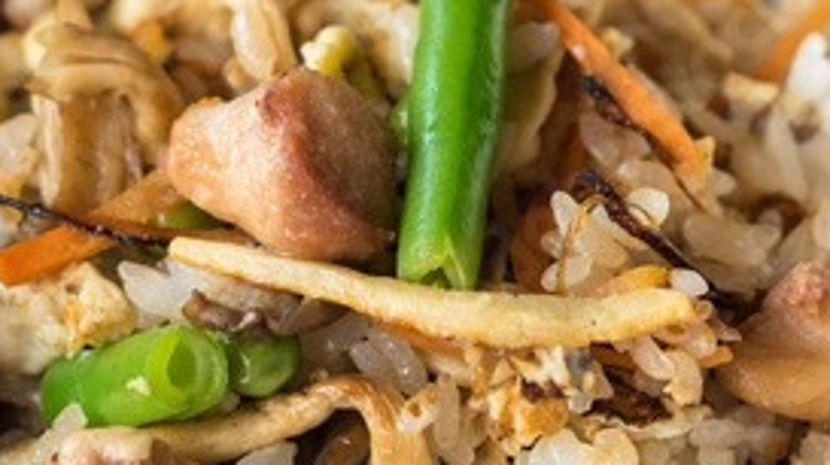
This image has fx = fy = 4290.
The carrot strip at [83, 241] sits 0.413 metres from the camera.
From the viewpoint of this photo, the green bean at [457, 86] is 0.409 metres away.
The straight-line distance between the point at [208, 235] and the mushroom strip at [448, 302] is 0.026 metres.
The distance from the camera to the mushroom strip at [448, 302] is 0.397 metres.
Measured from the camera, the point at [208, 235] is 0.409 metres away.
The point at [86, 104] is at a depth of 0.422 metres.
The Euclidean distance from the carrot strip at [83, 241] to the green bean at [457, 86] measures 0.039 metres.
